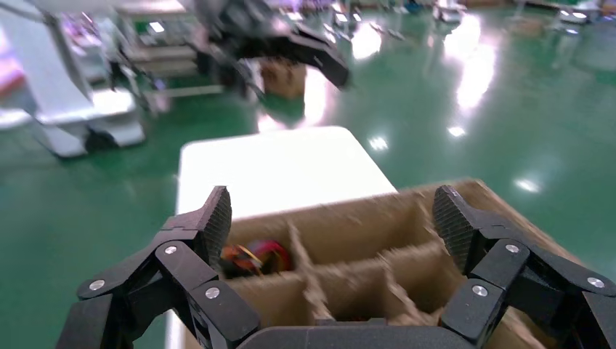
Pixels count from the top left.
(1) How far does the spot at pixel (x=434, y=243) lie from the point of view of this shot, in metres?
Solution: 0.390 m
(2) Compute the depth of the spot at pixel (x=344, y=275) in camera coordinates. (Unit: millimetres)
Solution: 348 mm
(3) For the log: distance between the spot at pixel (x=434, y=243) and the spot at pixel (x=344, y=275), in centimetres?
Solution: 12.6 cm
